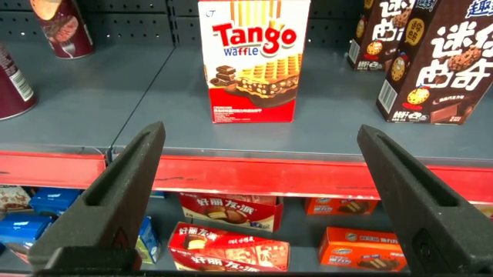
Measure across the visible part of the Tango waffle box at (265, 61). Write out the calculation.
Real size ≈ 9.4 cm
Edges: (203, 61), (301, 61)
Apparent size = 301 - 203 = 98 px
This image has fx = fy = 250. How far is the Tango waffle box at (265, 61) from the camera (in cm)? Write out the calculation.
Distance from the camera = focal length · real size / apparent size = 250 · 9.4 / 98 = 24.0 cm
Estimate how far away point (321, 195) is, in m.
0.252
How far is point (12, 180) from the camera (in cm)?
27.5
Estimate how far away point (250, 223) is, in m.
0.590
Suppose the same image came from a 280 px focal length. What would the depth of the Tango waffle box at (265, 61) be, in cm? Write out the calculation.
Distance from the camera = focal length · real size / apparent size = 280 · 9.4 / 98 = 26.9 cm
